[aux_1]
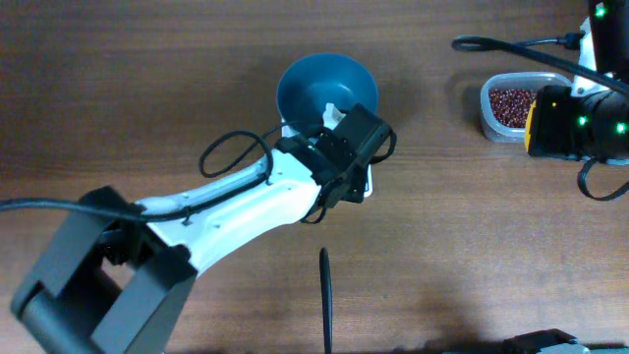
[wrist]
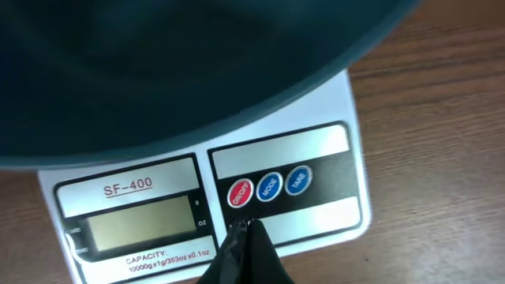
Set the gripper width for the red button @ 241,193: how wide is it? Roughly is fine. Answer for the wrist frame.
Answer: 0.01 m
